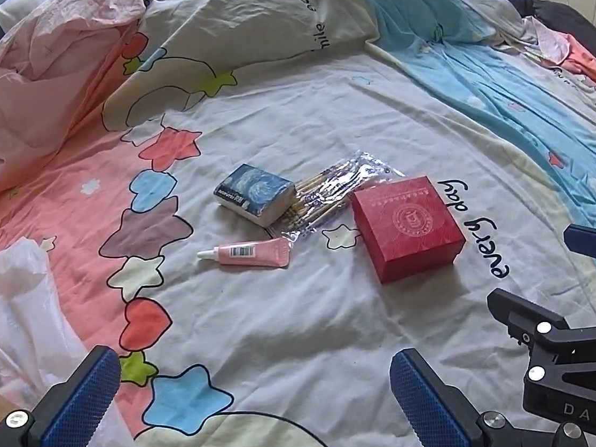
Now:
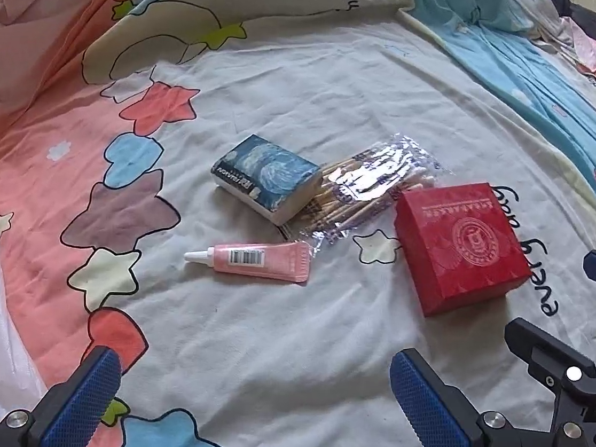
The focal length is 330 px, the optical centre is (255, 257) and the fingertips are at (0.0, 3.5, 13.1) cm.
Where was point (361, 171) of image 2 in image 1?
[327, 182]
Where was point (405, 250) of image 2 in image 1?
[362, 236]
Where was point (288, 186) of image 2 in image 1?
[269, 197]
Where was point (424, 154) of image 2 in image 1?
[379, 163]
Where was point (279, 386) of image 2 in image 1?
[269, 339]
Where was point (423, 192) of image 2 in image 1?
[369, 190]
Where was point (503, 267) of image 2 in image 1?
[437, 236]
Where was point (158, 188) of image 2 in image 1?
[175, 209]
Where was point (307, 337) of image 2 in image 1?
[290, 302]
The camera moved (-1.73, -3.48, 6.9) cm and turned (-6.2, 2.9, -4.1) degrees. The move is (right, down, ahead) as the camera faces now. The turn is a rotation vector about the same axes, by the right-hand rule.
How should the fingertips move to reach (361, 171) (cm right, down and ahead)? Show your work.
Same point in image 1: (327, 182)
Lens distortion: too large to triangulate
Depth by eye: about 21.7 cm
Right of the camera: about 7.5 cm
Down from the camera: about -6.0 cm
Offset = (right, down, depth) - fingertips = (7.5, -6.0, 21.7) - (0.0, 3.5, 13.1) = (7.5, -9.5, 8.6) cm
Between the fingers? no
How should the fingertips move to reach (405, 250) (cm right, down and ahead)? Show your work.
Same point in image 1: (362, 236)
Lens distortion: too large to triangulate
Depth by eye: about 19.1 cm
Right of the camera: about 9.4 cm
Down from the camera: about -0.4 cm
Offset = (right, down, depth) - fingertips = (9.4, -0.4, 19.1) - (0.0, 3.5, 13.1) = (9.4, -3.9, 6.0) cm
Between the fingers? no
